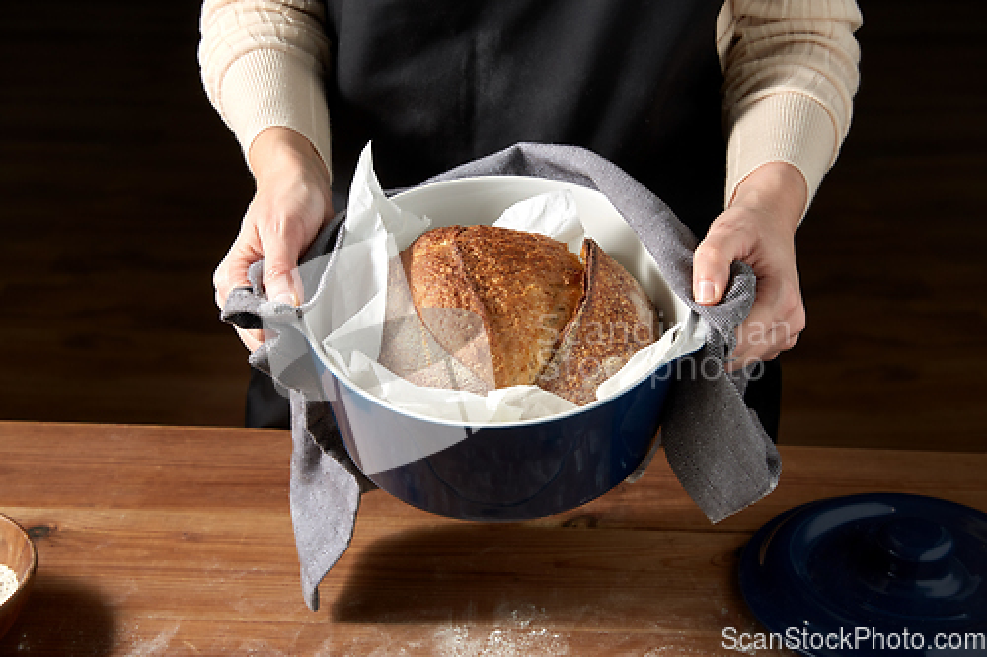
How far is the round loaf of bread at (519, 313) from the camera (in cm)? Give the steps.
Edges: (410, 299), (658, 332)
Real span ≈ 20.2 cm
Apparent span = √((658 - 410)² + (332 - 299)²) = 250 px
Focal length ≈ 840 px
Depth = focal length × real span / apparent span = 840 × 20.2 / 250 = 67.9 cm
